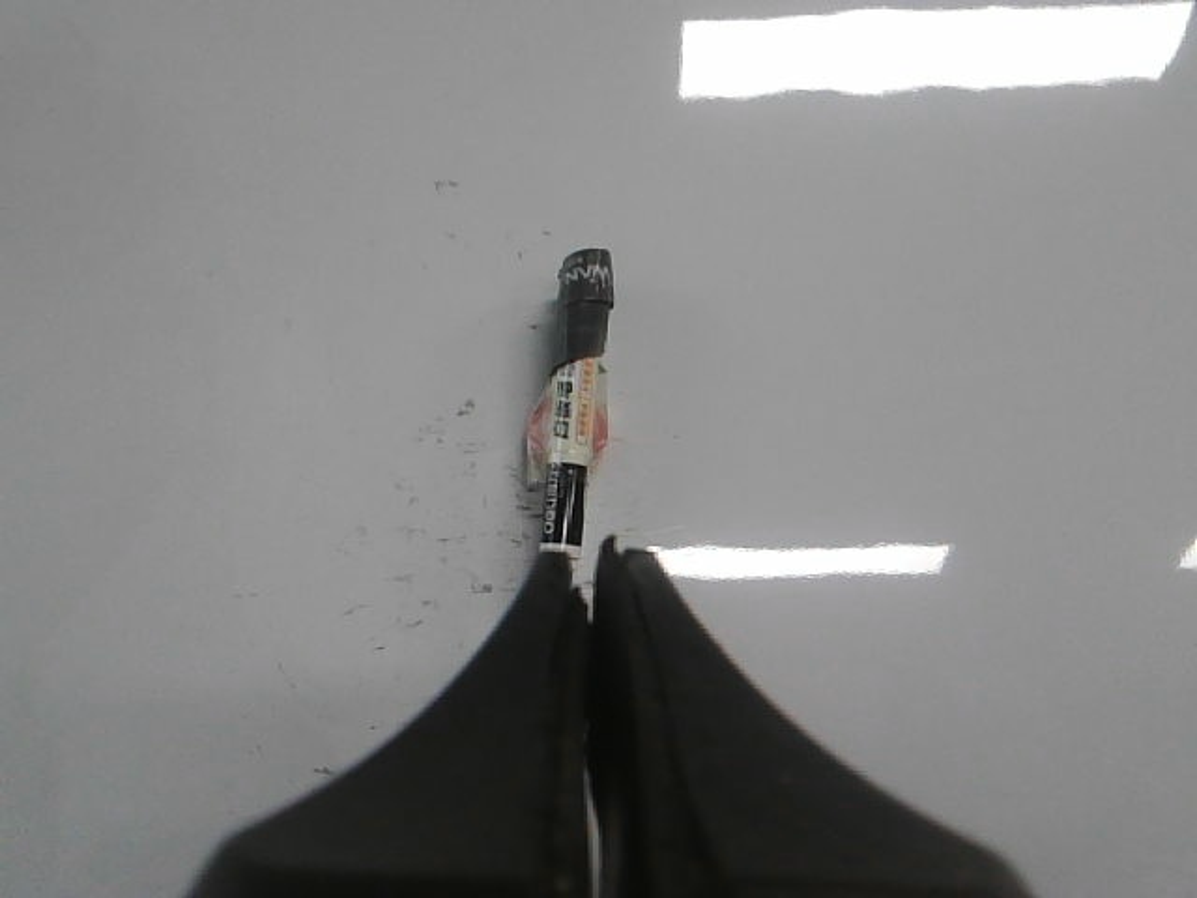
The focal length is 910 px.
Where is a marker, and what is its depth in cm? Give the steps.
Location: (571, 412)
Edges: (542, 401), (603, 404)
Apparent size = sqrt((603 - 542)^2 + (404 - 401)^2) = 61 px
True size ≈ 2.2 cm
Distance from the camera = focal length * true size / apparent size = 910 * 2.2 / 61 = 32.8 cm
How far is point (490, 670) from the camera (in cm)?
8.9
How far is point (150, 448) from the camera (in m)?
0.340
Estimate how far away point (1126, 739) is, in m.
0.324
